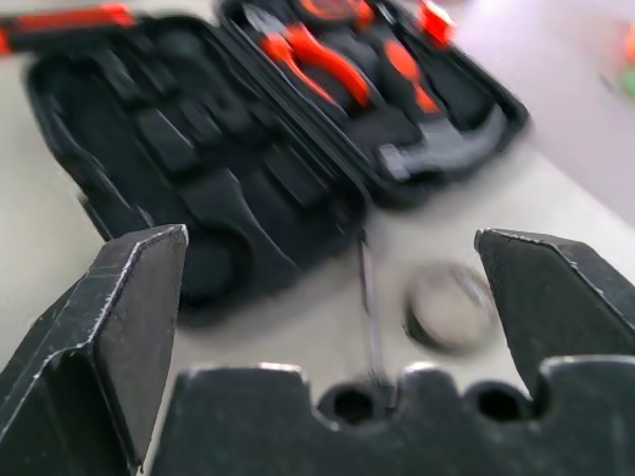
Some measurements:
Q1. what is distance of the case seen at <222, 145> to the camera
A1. Roughly 12.0 in

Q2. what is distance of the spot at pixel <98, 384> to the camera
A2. Roughly 2.3 in

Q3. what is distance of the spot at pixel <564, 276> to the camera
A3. Roughly 2.9 in

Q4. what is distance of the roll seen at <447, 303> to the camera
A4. Roughly 10.1 in

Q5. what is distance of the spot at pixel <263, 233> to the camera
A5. Roughly 10.6 in

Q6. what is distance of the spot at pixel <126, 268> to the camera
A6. Roughly 2.8 in

